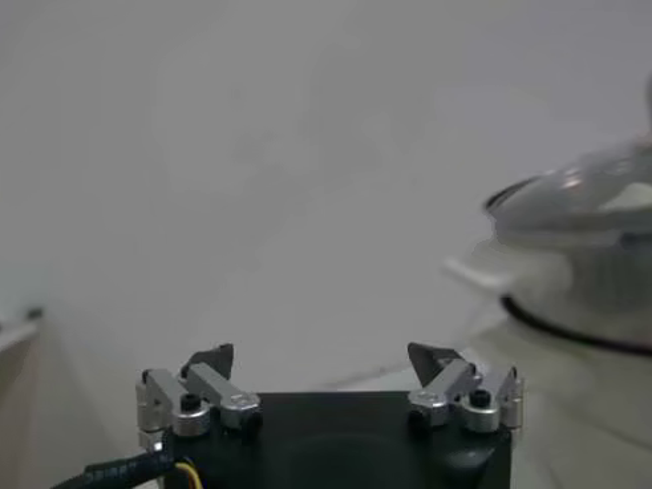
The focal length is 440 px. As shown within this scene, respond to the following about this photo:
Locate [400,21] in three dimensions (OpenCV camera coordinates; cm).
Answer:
(9.1, -27.5, 54.6)

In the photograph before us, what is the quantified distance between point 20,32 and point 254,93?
0.303 meters

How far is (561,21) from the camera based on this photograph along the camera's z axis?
56.8 centimetres

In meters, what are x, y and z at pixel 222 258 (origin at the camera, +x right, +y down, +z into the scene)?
(-0.143, 0.019, 0.592)

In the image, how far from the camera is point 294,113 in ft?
1.816

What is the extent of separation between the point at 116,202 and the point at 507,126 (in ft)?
1.737

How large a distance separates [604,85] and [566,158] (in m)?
0.103

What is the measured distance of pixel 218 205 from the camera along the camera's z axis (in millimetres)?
575

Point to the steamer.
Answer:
(626, 287)

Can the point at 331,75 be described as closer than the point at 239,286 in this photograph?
Yes

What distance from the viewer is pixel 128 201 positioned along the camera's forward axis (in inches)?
22.68

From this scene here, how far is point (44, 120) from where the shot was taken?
545 millimetres

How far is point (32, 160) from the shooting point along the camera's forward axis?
0.556 meters

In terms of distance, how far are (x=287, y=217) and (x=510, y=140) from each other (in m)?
0.308

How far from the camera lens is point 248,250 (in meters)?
0.596

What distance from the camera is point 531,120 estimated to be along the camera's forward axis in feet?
1.908
